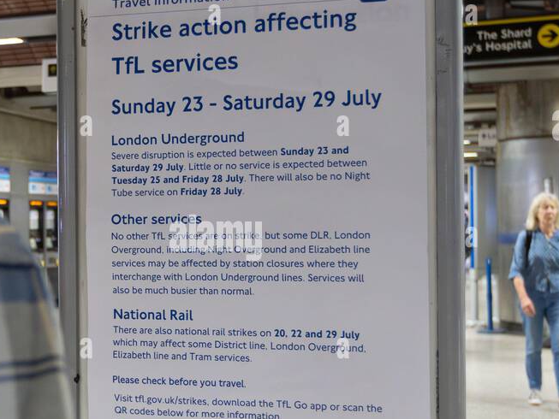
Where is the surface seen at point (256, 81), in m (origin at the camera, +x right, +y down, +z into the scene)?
(-0.06, -0.31, 2.12)

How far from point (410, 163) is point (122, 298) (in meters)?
0.79

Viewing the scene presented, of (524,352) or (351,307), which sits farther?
(524,352)

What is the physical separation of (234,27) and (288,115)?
0.86 ft

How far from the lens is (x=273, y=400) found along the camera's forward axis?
2058 millimetres

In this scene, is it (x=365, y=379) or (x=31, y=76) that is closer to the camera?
(x=365, y=379)

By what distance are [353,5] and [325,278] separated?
0.64m

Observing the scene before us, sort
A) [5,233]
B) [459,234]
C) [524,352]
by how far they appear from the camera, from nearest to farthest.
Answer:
[5,233]
[459,234]
[524,352]

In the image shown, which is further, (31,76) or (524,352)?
(31,76)

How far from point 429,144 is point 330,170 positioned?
0.23 meters

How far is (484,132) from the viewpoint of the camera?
54.7ft

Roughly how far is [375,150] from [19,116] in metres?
17.0

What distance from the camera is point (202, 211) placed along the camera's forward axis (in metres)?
2.14

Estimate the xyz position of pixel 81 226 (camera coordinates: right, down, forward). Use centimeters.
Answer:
(-52, 4, 223)

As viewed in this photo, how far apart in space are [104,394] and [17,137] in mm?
16639

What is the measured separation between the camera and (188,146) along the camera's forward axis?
2163 mm

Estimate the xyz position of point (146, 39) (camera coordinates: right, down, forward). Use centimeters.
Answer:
(-34, -43, 220)

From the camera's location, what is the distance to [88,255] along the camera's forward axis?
2.21 metres

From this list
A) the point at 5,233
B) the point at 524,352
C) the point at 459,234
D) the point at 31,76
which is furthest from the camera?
the point at 31,76

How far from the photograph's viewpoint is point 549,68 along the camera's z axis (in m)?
12.5

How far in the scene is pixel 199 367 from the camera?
211 cm

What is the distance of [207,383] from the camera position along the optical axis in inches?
83.0

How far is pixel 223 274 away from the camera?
2116mm
